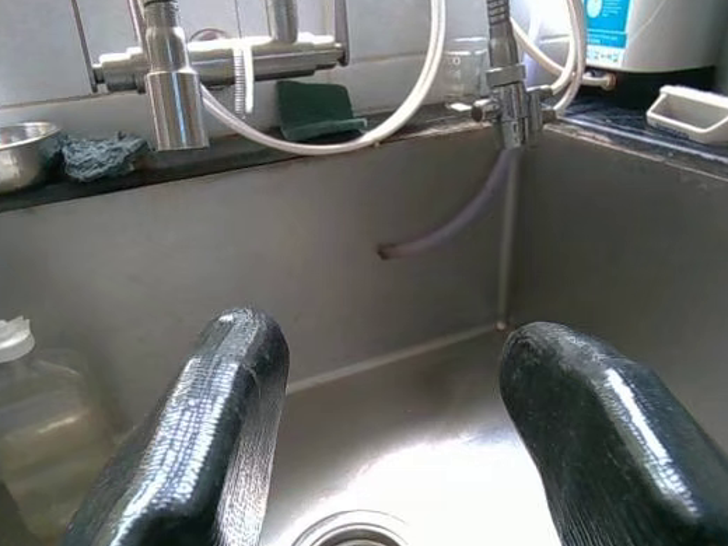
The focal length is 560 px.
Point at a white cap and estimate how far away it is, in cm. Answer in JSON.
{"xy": [7, 343], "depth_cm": 35.1}
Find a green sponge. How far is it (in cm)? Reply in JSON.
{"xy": [315, 109], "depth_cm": 47.1}
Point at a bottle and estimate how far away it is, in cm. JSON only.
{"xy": [38, 415], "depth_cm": 38.0}
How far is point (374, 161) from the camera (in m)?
0.476
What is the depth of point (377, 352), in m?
0.576
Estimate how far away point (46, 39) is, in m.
0.390
